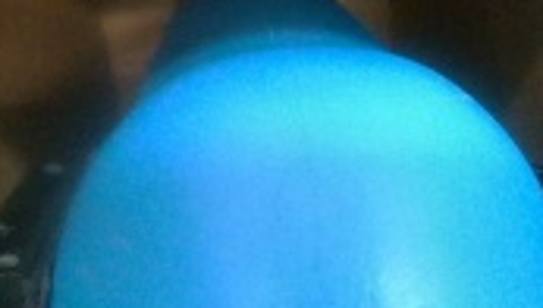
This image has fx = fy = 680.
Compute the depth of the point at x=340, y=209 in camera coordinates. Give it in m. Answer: The depth is 0.063 m.
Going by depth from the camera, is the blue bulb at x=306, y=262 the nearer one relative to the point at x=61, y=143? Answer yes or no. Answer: yes
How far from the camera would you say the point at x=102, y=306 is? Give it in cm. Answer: Maybe 6.5 cm.
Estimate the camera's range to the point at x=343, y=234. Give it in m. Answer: 0.063 m or so.
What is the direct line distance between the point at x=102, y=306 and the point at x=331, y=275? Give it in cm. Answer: They're about 2.2 cm apart.
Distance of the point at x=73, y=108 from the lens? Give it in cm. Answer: 17.0 cm.
